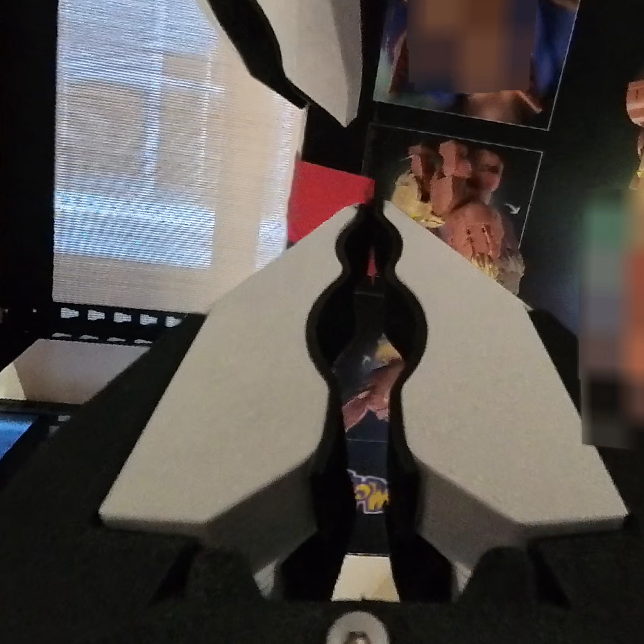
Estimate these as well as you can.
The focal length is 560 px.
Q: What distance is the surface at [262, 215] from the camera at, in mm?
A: 673 mm
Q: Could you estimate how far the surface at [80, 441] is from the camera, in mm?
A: 80 mm
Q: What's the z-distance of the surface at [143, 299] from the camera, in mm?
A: 701 mm
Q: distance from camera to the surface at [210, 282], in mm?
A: 700 mm
